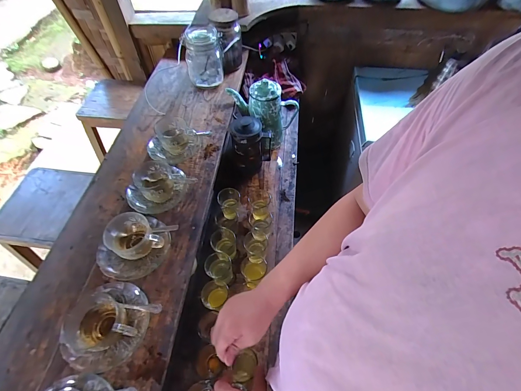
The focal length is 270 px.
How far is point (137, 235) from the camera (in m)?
0.51
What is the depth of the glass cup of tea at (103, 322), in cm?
46.1
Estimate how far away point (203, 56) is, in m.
0.83
